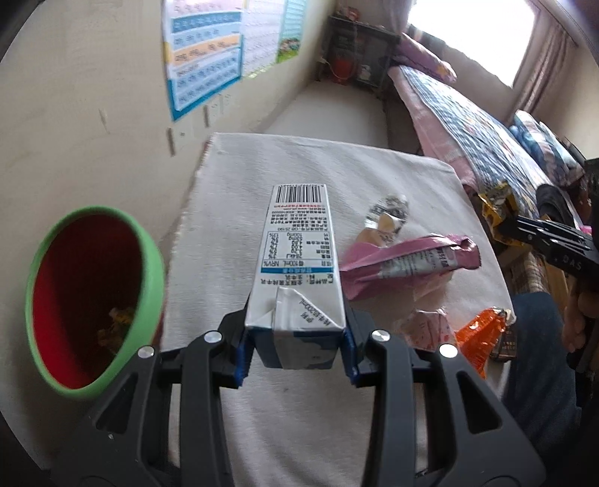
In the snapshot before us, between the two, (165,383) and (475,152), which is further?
(475,152)

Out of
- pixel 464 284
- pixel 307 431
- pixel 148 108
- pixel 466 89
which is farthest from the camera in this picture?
pixel 466 89

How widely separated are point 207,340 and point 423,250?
0.655ft

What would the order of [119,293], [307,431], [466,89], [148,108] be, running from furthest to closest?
[466,89], [148,108], [119,293], [307,431]

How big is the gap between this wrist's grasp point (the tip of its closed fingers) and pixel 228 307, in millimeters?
118

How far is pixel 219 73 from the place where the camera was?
1.900 ft

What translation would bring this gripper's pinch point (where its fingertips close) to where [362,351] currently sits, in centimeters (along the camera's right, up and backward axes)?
(2.3, -0.6, 5.9)

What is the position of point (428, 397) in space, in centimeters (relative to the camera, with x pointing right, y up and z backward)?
(4.5, -5.6, -5.5)

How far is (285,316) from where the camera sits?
81 millimetres

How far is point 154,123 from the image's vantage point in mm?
426

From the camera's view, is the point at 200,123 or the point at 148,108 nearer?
the point at 148,108

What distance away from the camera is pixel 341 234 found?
0.294m

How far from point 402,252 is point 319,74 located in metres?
2.301

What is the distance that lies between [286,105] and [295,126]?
0.286 meters

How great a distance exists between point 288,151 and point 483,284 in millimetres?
404

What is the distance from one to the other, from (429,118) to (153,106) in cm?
90.6

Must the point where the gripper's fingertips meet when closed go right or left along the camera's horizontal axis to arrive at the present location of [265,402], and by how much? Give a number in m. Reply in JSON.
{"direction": "left", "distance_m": 0.030}

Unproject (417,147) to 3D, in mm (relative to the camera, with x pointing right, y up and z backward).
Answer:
(510, 378, -842)

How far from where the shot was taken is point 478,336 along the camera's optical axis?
19.1 cm

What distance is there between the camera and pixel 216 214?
0.914ft

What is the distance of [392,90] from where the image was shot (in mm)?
1757

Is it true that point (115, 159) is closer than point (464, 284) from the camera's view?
No

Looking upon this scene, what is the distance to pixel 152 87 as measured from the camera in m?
0.358

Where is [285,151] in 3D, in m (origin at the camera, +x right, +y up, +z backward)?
(-0.022, 0.145, -0.375)

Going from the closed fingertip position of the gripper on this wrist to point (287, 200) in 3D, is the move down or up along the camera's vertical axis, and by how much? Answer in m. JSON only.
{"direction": "up", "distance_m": 0.056}

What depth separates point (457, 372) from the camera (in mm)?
50

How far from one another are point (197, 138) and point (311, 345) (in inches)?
28.74
